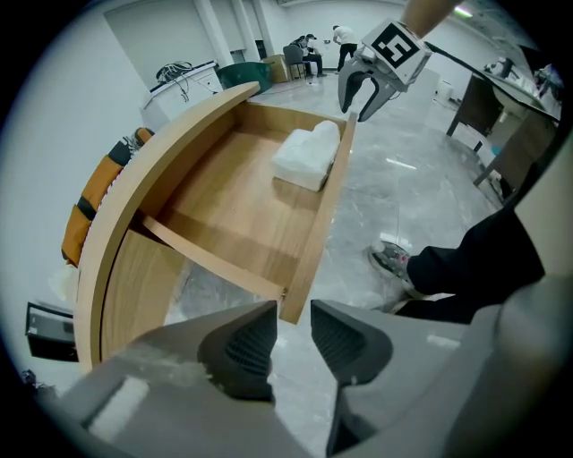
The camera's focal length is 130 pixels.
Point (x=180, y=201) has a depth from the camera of 202 mm.
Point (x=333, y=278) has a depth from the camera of 431 mm.
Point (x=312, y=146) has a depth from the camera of 185 mm.
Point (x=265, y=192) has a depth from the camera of 213 mm.
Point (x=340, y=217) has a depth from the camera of 517 mm.
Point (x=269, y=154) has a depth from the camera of 246 mm.
